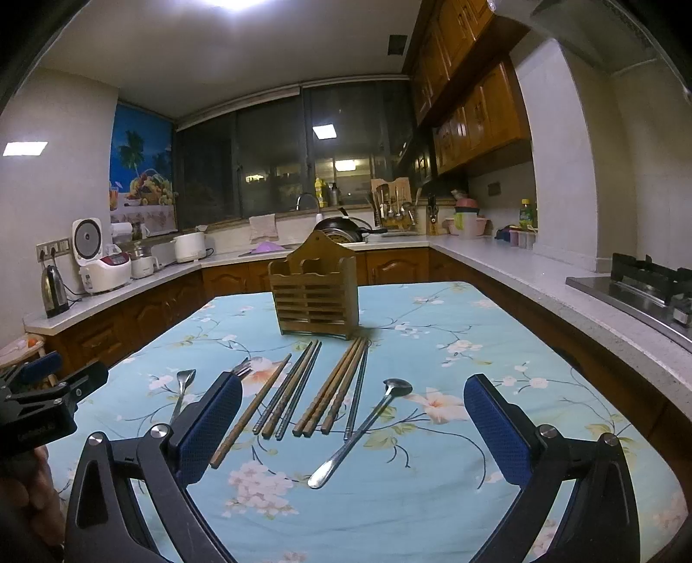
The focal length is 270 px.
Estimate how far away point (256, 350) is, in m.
0.43
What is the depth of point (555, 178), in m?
0.64
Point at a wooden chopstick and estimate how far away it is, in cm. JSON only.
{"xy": [275, 376], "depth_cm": 34.9}
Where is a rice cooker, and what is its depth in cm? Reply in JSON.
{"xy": [190, 247], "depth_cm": 168.9}
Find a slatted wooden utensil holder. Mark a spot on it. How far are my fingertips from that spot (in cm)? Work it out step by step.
Where the fingertips would meet: at (353, 370), depth ~ 12.9 cm
Slatted wooden utensil holder: at (313, 284), depth ~ 44.5 cm
Ahead = object depth - fingertip depth = 44.5 - 12.9 = 31.6 cm
Right of the fingertips ~ -6.4 cm
Down from the fingertips ~ -5.8 cm
Distance = sqrt(ahead**2 + right**2 + down**2) = sqrt(31.6**2 + (-6.4)**2 + (-5.8)**2) = 32.8 cm
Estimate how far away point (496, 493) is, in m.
0.14
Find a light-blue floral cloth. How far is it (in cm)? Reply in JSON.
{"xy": [421, 489], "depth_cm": 16.6}
